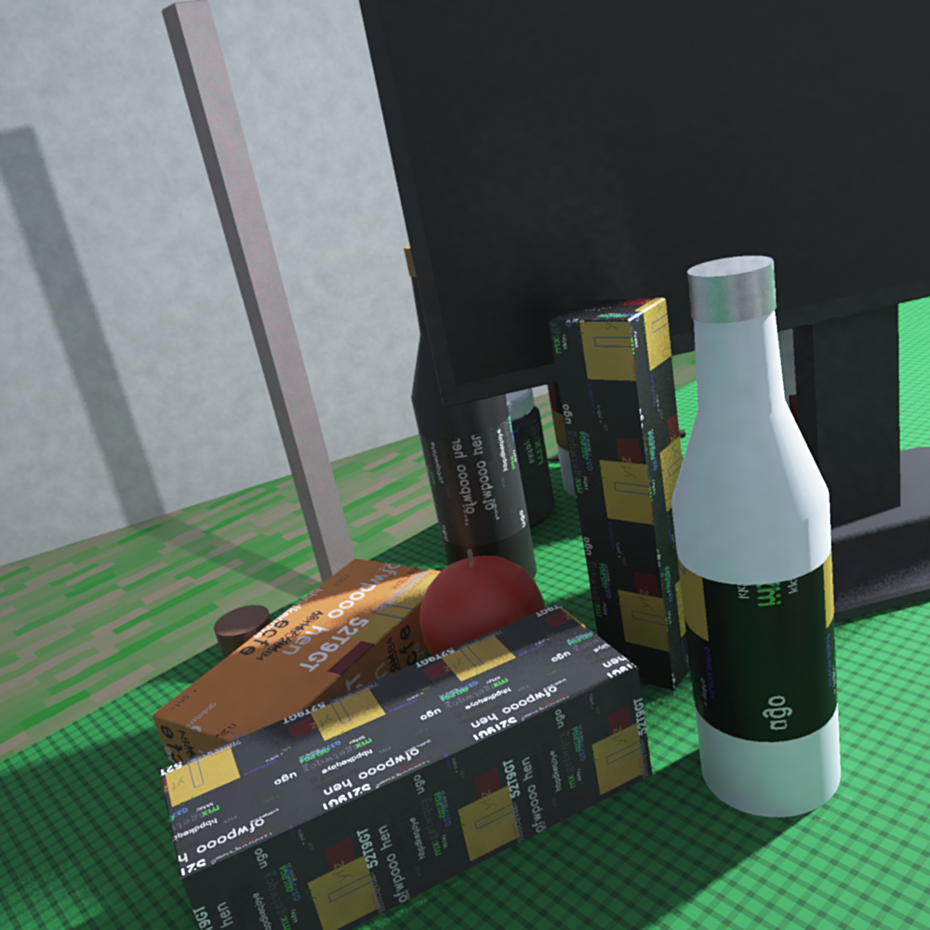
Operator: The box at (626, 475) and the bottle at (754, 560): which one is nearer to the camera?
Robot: The bottle
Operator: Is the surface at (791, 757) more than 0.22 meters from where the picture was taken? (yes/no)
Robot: Yes
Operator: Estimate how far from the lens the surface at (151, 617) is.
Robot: 2.491 meters
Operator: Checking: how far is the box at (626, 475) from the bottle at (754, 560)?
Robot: 0.106 meters
